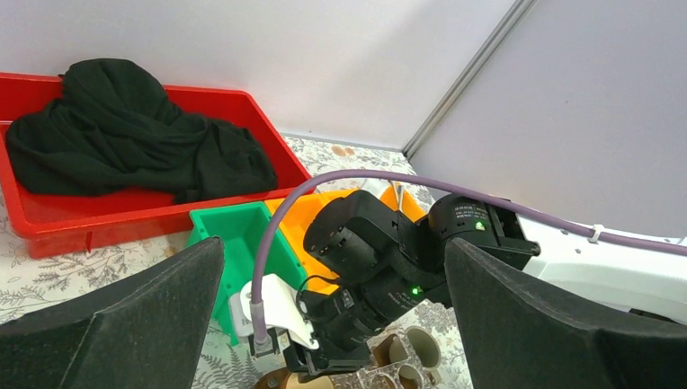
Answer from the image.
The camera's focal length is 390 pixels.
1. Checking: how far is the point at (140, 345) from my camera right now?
8.8 cm
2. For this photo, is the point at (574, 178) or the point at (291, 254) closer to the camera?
The point at (291, 254)
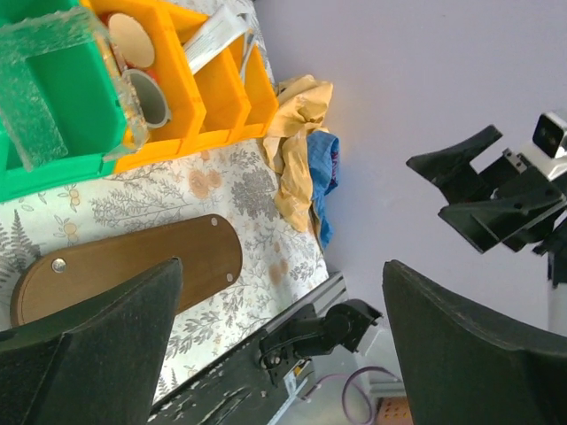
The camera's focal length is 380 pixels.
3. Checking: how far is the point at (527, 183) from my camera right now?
41.9 cm
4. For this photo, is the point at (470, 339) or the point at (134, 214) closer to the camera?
The point at (470, 339)
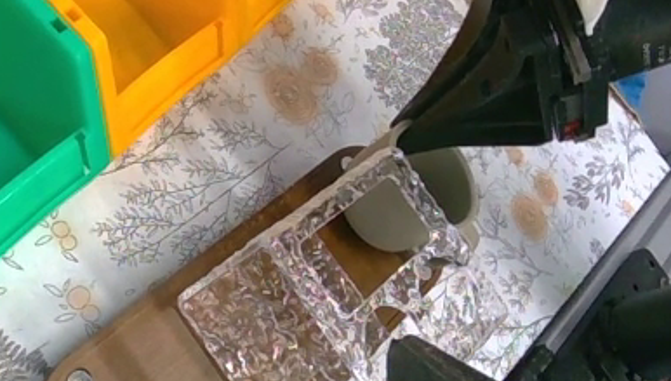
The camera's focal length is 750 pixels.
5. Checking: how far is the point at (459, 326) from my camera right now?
49.5 cm
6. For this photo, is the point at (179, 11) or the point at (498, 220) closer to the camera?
The point at (179, 11)
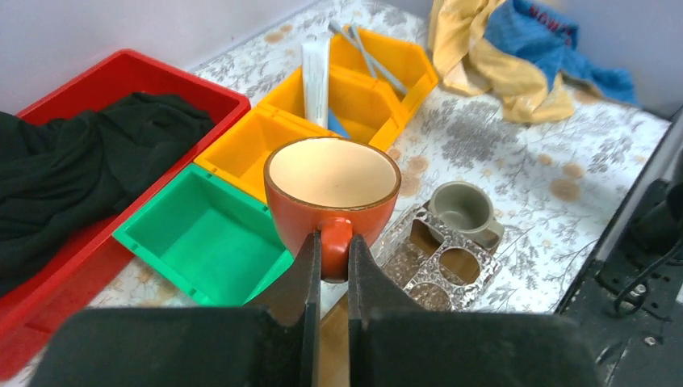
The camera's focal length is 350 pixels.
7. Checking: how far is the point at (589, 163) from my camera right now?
49.9 cm
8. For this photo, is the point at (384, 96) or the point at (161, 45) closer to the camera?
The point at (384, 96)
